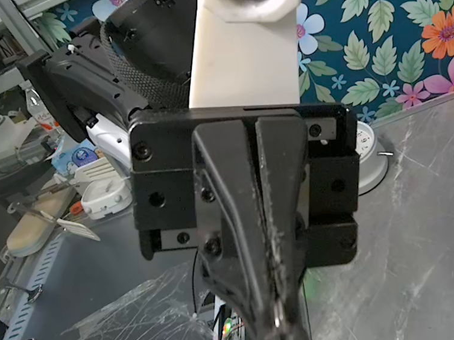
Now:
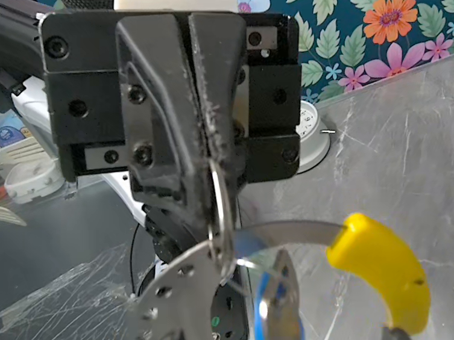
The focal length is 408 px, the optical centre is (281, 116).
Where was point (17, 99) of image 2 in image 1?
[91, 131]
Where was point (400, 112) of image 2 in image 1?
out of view
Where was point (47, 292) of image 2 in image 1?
[117, 307]
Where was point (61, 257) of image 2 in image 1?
[129, 272]
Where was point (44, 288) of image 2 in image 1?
[115, 302]
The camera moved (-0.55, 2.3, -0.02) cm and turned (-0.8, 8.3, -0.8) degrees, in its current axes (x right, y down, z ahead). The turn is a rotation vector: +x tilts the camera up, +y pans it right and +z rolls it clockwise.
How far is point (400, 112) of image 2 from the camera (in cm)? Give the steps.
Match in image 1: out of view, so can't triangulate
Depth ~ 66.4 cm
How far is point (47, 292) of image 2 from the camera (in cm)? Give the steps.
Match in image 1: (117, 307)
Lens distortion: small, but non-square pixels can throw off triangulation
Depth ~ 57.0 cm
